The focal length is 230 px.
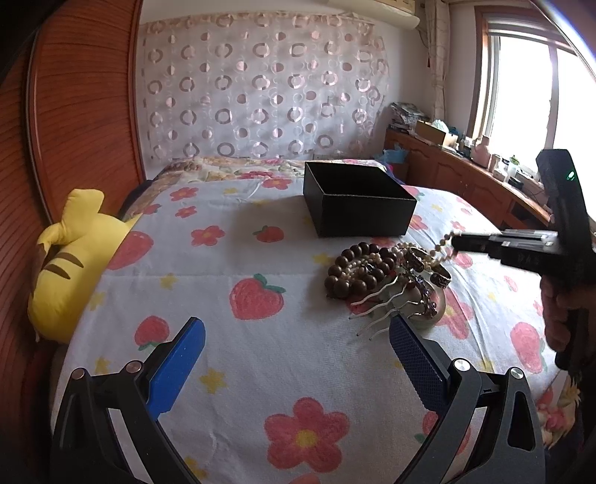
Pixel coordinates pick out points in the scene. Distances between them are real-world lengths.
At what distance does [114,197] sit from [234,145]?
1.361 m

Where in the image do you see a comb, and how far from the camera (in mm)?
[427,296], 190 mm

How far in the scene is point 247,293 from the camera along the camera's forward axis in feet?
0.669

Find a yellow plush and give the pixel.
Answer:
[71, 268]

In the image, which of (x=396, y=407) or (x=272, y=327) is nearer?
(x=396, y=407)

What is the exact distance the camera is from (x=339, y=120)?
1.884 meters

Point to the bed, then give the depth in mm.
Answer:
(261, 261), 239 mm

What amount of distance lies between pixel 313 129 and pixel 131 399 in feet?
7.355

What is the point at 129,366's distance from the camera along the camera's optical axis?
6.0 centimetres

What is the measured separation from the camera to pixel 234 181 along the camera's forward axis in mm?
404

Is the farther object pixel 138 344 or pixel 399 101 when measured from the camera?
pixel 399 101

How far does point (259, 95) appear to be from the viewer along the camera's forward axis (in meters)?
1.630

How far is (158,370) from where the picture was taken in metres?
0.064

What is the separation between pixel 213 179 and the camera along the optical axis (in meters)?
1.058

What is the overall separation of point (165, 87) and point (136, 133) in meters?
1.001

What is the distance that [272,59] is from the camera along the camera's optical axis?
143.0cm

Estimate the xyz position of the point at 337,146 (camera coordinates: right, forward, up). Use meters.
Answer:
(0.392, 2.040, 1.042)

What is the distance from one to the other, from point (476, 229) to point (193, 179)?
1.139m

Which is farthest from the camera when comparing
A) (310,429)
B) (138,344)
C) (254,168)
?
(254,168)

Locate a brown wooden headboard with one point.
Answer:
(82,112)

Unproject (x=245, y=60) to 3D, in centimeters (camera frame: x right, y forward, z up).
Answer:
(-43.9, 138.8, 163.9)
